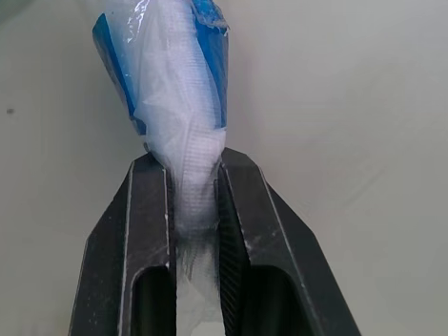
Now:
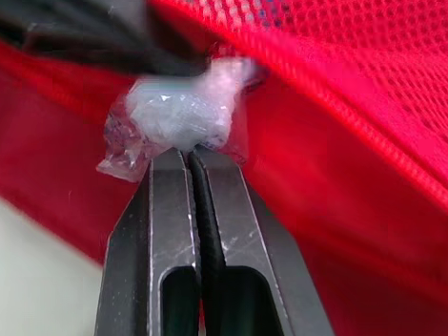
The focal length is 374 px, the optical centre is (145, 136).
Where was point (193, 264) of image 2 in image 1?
on the gripper
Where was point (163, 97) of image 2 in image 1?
moved
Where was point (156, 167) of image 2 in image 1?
on the gripper
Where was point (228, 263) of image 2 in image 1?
on the gripper
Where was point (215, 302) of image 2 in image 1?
on the gripper
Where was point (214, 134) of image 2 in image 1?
moved
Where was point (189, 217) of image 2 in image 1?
on the gripper
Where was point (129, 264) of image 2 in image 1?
on the gripper
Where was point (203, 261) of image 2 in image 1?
on the gripper
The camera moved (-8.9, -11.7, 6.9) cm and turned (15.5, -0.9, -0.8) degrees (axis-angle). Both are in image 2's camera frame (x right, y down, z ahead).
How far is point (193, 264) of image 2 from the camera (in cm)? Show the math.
In image 1: it moves with the camera, so can't triangulate
Depth by eye ≈ 5.7 cm
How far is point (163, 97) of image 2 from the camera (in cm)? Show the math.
In image 1: it moved, so can't triangulate
Depth by eye ≈ 8.6 cm
